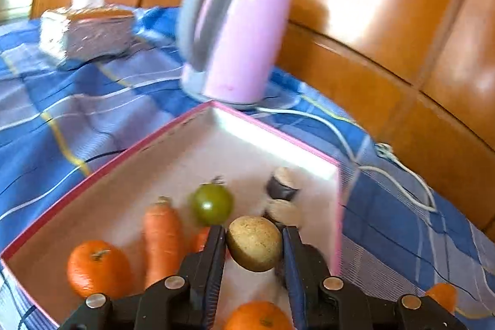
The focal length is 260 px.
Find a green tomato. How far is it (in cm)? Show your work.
Position in the image: (212, 204)
Edges: (194, 214), (231, 193)
Apparent size = √((231 - 194)² + (214 - 193)²) = 43 px
True size ≈ 3.4 cm
Distance = focal length × true size / apparent size = 260 × 3.4 / 43 = 20.6 cm
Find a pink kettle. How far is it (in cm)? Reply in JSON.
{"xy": [237, 29], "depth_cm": 33.2}
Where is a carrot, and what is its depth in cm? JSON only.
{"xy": [162, 244], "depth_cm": 15.0}
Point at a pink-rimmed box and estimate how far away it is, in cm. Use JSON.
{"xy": [152, 174], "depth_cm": 23.1}
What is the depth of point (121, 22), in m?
0.404
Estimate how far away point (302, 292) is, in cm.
7.5
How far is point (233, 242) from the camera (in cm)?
11.4
